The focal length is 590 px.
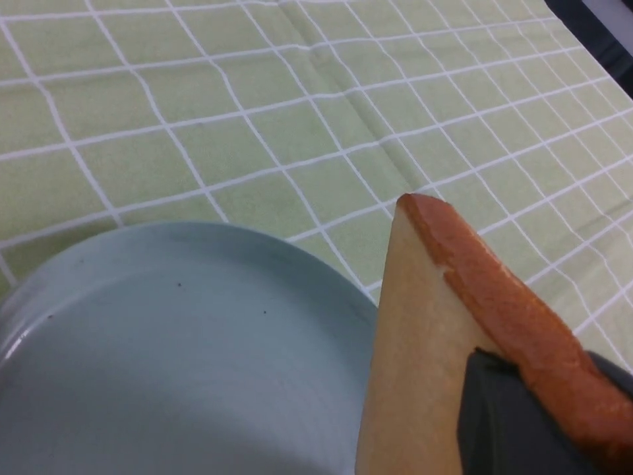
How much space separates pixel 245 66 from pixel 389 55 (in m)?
0.124

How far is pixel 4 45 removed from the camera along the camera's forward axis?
271 millimetres

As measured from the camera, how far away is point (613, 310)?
1.235 ft

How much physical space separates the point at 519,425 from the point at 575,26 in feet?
2.841

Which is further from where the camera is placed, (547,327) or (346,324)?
(346,324)

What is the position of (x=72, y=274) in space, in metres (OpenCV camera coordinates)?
(-0.087, 0.013, 0.211)

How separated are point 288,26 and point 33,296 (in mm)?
253

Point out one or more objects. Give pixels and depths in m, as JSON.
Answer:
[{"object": "slice", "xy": [428, 330], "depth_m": 0.143}, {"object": "plate", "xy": [171, 342], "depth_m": 0.228}]

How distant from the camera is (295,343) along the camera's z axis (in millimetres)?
252

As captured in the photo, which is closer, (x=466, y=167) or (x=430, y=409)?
(x=430, y=409)

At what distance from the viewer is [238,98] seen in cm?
32.5

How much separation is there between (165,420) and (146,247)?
6.5cm

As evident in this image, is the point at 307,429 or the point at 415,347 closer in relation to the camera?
the point at 415,347

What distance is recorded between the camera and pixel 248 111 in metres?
0.324

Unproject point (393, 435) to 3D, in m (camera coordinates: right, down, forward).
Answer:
(0.022, 0.055, 0.167)

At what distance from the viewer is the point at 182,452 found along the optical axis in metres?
0.208

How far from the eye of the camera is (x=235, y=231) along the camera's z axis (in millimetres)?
251

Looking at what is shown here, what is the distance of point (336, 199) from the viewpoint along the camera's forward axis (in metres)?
0.318
